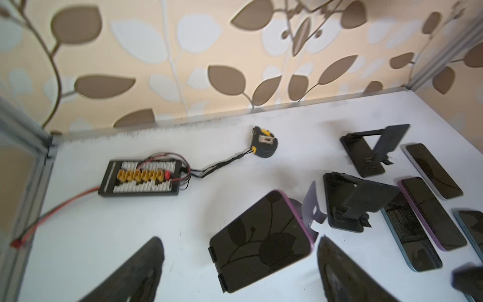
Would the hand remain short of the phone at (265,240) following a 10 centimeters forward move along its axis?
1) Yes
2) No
2)

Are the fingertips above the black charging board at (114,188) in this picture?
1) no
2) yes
1)

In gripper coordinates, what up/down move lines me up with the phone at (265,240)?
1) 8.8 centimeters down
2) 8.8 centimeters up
1)

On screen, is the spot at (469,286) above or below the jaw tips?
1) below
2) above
1)

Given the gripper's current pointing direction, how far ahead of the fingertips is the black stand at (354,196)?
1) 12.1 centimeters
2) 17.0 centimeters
2)

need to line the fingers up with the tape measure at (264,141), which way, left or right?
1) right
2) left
1)

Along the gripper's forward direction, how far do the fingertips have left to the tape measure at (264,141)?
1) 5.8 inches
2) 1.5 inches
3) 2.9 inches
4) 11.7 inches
4)

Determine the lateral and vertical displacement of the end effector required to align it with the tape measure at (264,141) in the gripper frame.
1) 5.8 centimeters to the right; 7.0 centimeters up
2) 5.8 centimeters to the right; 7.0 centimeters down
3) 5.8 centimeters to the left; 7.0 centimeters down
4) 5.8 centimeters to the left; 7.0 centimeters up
2)

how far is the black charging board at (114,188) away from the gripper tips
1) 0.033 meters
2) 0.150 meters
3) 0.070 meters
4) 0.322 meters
4)

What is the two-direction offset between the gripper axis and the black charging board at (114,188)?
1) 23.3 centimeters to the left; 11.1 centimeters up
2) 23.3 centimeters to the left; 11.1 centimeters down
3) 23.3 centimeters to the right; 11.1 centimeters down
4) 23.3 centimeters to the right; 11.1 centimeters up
2)

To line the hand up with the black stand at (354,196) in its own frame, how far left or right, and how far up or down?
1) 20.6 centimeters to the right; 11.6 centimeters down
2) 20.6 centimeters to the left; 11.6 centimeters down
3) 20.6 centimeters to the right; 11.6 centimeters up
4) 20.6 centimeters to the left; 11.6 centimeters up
1)

